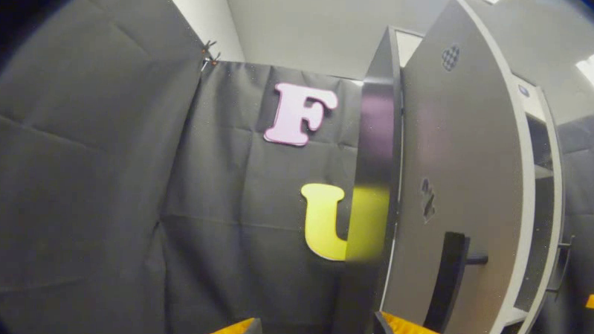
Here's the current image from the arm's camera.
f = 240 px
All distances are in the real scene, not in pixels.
The spot at pixel 382,247 is how far from the spot at pixel 412,210?
9.3 centimetres.
Camera distance of the spot at pixel 348,305?
49.1 centimetres.
How far is the spot at pixel 178,190 to the spot at pixel 280,217?
38.6 centimetres.
what is distance of the spot at pixel 382,247 to the camera
35.8 centimetres.
depth check: the spot at pixel 412,210 vs the spot at pixel 247,248, which is farther
The spot at pixel 247,248.
